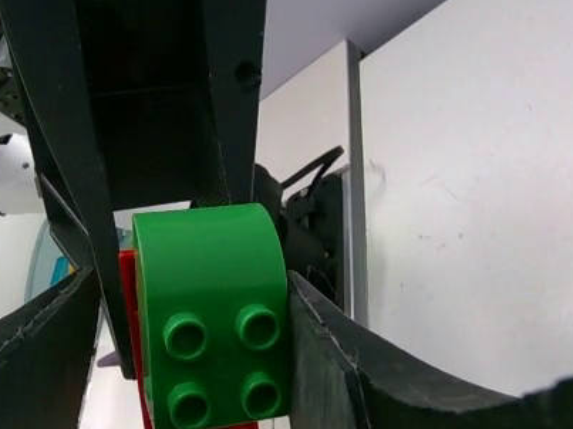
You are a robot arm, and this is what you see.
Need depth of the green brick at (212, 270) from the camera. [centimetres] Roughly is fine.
about 12 centimetres
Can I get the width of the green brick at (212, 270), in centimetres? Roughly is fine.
about 3 centimetres
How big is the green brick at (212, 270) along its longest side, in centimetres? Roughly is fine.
about 5 centimetres
